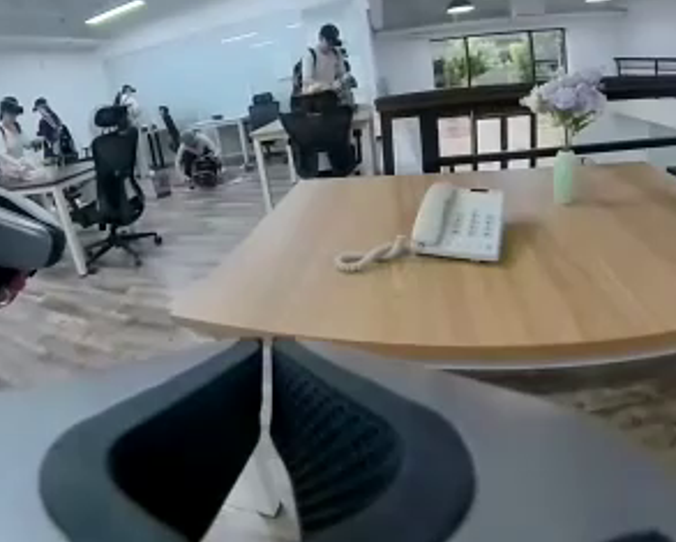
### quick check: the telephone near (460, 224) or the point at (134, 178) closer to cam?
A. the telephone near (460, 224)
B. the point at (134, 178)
A

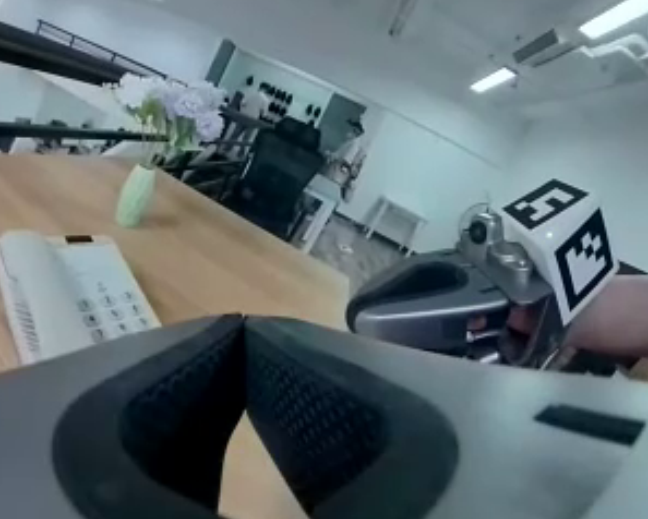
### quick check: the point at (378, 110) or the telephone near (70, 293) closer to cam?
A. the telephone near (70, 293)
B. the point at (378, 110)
A

